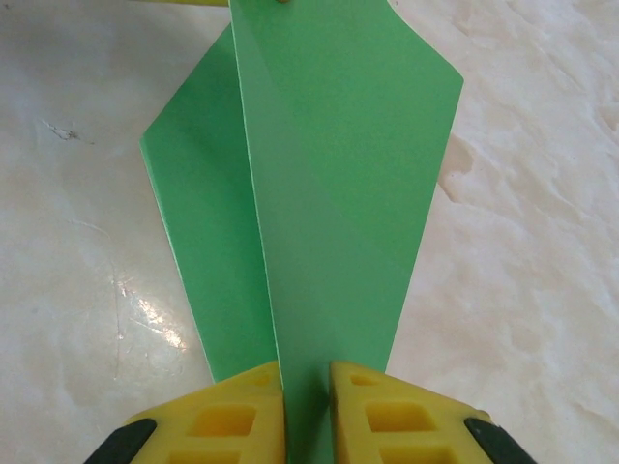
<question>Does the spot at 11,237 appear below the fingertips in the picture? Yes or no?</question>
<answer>no</answer>
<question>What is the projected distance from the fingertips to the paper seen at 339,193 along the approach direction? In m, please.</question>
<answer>0.054</answer>
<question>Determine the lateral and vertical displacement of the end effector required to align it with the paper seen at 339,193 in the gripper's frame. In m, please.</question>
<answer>0.010 right; 0.029 up</answer>
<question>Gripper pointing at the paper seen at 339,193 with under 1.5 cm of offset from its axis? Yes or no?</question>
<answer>no</answer>
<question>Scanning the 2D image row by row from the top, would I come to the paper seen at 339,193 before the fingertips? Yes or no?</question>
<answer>yes</answer>
